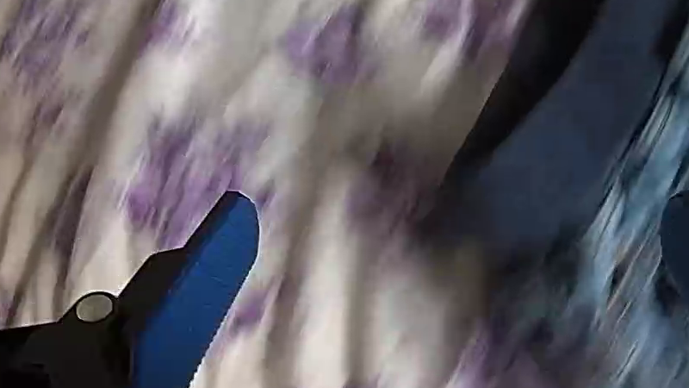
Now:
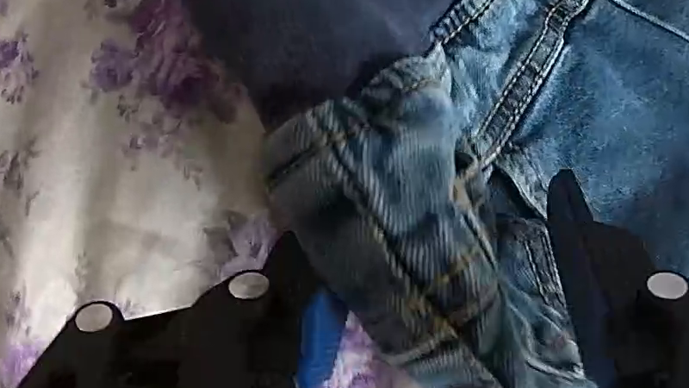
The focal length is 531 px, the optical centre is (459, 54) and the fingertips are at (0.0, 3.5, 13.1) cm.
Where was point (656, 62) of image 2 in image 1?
out of view
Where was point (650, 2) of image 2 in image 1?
out of view
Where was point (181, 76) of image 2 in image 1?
[424, 211]
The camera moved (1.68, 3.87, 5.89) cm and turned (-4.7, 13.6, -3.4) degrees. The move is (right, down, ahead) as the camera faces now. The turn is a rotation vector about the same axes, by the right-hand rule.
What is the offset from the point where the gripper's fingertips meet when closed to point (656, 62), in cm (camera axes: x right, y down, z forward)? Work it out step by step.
Same point in image 1: out of view, so can't triangulate
Depth ≈ 17.3 cm
Right of the camera ≈ 6.7 cm
Down from the camera ≈ 0.3 cm
From the fingertips = (right, down, depth) - fingertips = (6.7, 0.3, 17.3) - (0.0, 3.5, 13.1) = (6.7, -3.2, 4.2) cm
Would the fingertips close on that exact spot? no
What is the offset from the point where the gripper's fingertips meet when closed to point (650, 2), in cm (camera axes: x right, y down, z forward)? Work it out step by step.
Same point in image 1: out of view, so can't triangulate
Depth ≈ 17.6 cm
Right of the camera ≈ 6.7 cm
Down from the camera ≈ -1.8 cm
From the fingertips = (right, down, depth) - fingertips = (6.7, -1.8, 17.6) - (0.0, 3.5, 13.1) = (6.7, -5.3, 4.5) cm
Would the fingertips close on that exact spot? no
